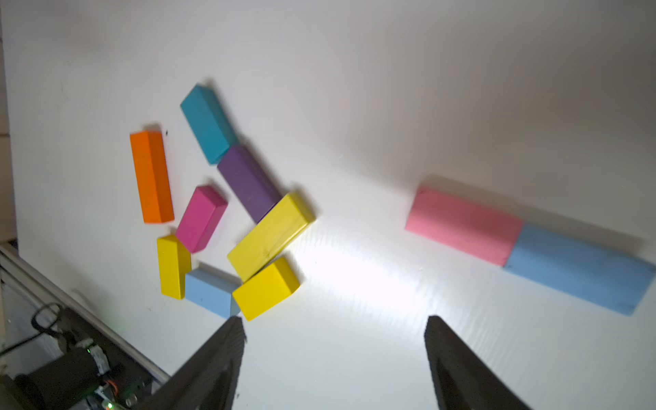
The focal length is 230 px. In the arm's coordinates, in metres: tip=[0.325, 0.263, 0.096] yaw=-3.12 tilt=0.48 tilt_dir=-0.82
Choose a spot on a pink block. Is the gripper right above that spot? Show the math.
Pink block: at (461, 224)
Spot straight below the gripper: (366, 261)
Error right in the picture ~ 0.060 m
Error up in the picture ~ 0.034 m
Picture right, in the arm's axes = (cos(yaw), sin(yaw)) = (cos(-3.12), sin(-3.12)) = (-1.000, -0.022)
Picture up, in the arm's axes = (-sin(yaw), cos(yaw)) = (0.022, -1.000)
Move = error right * picture right + error up * picture up = 0.060 * (-1.000, -0.022) + 0.034 * (0.022, -1.000) = (-0.059, -0.035) m
Target = tip + move = (0.325, 0.263) + (-0.059, -0.035) = (0.266, 0.228) m
Length of the move = sqrt((-0.059)**2 + (-0.035)**2) = 0.069 m
Lined up (within 0.02 m)? 0.069 >= 0.02, so no
